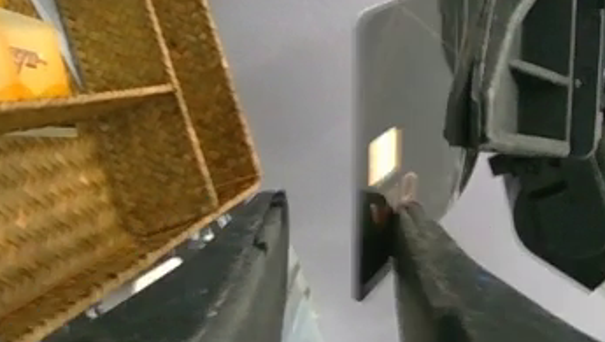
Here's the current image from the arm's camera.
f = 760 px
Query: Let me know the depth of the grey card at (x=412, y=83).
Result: 15.3 cm
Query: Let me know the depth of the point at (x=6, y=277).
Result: 36.5 cm
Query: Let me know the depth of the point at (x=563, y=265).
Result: 35.5 cm
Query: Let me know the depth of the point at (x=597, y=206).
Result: 33.2 cm
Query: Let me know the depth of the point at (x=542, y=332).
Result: 8.1 cm
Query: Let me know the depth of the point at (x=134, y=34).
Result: 46.0 cm
